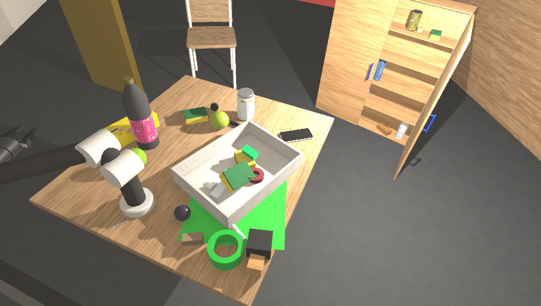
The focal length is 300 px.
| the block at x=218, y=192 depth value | 106 cm |
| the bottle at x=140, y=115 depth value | 111 cm |
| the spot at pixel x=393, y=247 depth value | 185 cm |
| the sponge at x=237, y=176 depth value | 105 cm |
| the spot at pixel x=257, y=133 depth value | 129 cm |
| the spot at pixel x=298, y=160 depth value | 116 cm |
